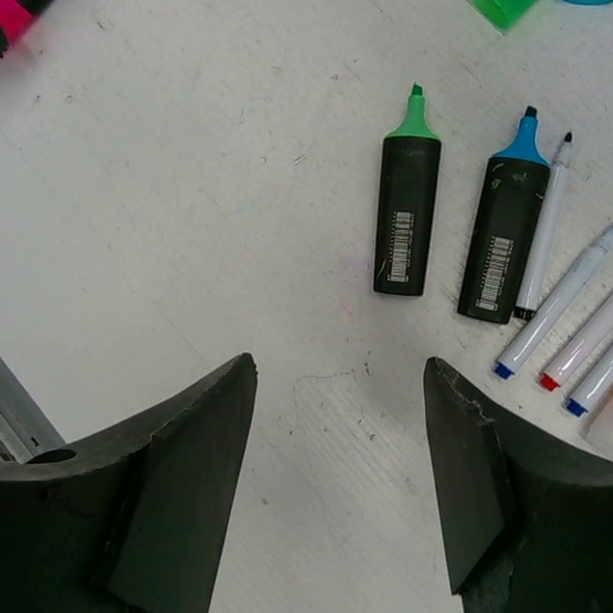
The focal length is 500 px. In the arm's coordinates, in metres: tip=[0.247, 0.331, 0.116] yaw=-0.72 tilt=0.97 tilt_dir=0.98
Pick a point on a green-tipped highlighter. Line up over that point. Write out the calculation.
Green-tipped highlighter: at (411, 153)
Going straight down, the gripper lands at: (384, 362)
Offset right in the image ~ 0.016 m
Offset up in the image ~ 0.096 m
Image right, in the arm's axes = (cos(yaw), sin(yaw)) = (cos(-0.72), sin(-0.72)) = (0.752, -0.659)
Image up, in the arm's axes = (-sin(yaw), cos(yaw)) = (0.659, 0.752)
Move = offset right * image right + offset up * image up = 0.016 * (0.752, -0.659) + 0.096 * (0.659, 0.752) = (0.075, 0.062) m
New position = tip + move = (0.247, 0.331) + (0.075, 0.062) = (0.322, 0.393) m
Distance to move = sqrt(0.075**2 + 0.062**2) = 0.097 m
Lined up to begin with (within 0.02 m)? 0.097 >= 0.02, so no
